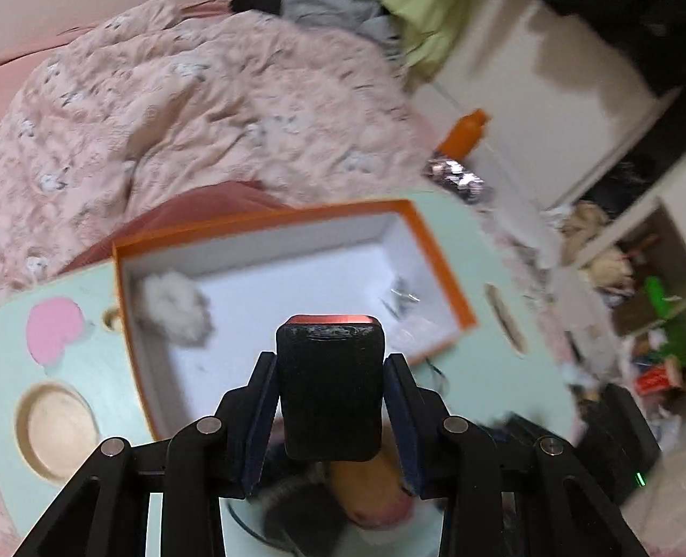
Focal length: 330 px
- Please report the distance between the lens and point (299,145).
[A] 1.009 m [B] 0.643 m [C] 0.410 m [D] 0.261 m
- [B]
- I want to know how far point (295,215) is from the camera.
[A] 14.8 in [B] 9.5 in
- [B]
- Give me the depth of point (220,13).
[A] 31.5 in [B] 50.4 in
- [A]
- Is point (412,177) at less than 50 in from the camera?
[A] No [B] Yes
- [B]
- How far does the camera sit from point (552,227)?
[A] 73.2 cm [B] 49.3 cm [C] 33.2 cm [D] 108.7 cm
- [A]
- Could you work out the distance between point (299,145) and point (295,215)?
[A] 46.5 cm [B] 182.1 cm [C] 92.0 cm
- [A]
